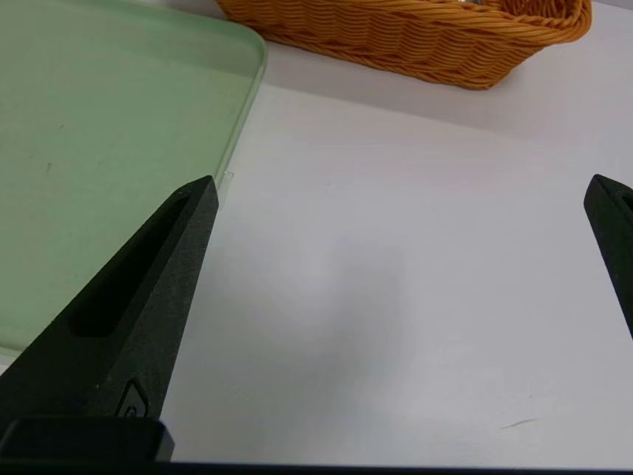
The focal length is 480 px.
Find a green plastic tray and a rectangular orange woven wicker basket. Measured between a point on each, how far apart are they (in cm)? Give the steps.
Green plastic tray: pixel (66, 92), depth ≈ 33.0 cm
Rectangular orange woven wicker basket: pixel (372, 22), depth ≈ 33.1 cm
Offset across the image ≈ 21.7 cm
Depth offset = 33.1 − 33.0 = 0.1 cm
Straight-line distance = √(offset across the image² + depth offset²) = √(21.7² + 0.1²) = 21.7 cm
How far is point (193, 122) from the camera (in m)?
0.33
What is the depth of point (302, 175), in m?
0.32
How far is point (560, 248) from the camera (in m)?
0.32
